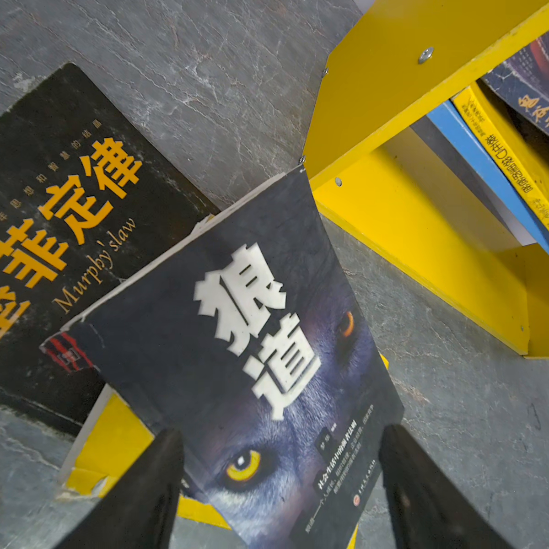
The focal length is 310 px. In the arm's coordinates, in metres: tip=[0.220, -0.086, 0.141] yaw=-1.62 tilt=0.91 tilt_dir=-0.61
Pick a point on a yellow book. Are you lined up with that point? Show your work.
Yellow book: at (117, 442)
Where the gripper would land, going straight down: (191, 416)
Gap right in the picture ≈ -0.031 m
Gap up in the picture ≈ -0.009 m
Picture right, in the arm's axes = (cos(yaw), sin(yaw)) = (cos(-1.62), sin(-1.62)) = (-0.049, -0.999)
Picture up, in the arm's axes = (-sin(yaw), cos(yaw)) = (0.999, -0.049)
Move = gap right × picture right + gap up × picture up = -0.031 × (-0.049, -0.999) + (-0.009) × (0.999, -0.049) = (-0.007, 0.031) m
New position = tip + move = (0.220, -0.086) + (-0.007, 0.031) = (0.213, -0.055) m
Length of the move = √((-0.007)² + 0.031²) = 0.032 m
Lined up (within 0.02 m)? 0.032 ≥ 0.02, so no
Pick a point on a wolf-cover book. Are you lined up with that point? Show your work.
Wolf-cover book: at (260, 333)
Where the gripper would land, going straight down: (191, 416)
Gap right in the picture ≈ 0.037 m
Gap up in the picture ≈ 0.039 m
Picture right, in the arm's axes = (cos(yaw), sin(yaw)) = (cos(-1.62), sin(-1.62)) = (-0.049, -0.999)
Picture up, in the arm's axes = (-sin(yaw), cos(yaw)) = (0.999, -0.049)
Move = gap right × picture right + gap up × picture up = 0.037 × (-0.049, -0.999) + 0.039 × (0.999, -0.049) = (0.037, -0.039) m
New position = tip + move = (0.220, -0.086) + (0.037, -0.039) = (0.257, -0.125) m
Length of the move = √(0.037² + (-0.039)²) = 0.054 m
Lined up (within 0.02 m)? 0.054 ≥ 0.02, so no
